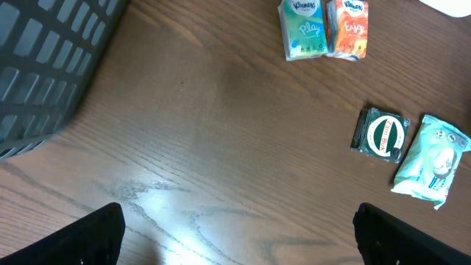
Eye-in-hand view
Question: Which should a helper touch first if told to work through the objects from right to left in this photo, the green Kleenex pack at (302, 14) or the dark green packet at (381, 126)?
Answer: the dark green packet

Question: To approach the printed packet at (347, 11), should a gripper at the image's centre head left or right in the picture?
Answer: right

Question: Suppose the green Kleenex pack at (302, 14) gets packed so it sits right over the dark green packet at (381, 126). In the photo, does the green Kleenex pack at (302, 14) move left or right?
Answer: right

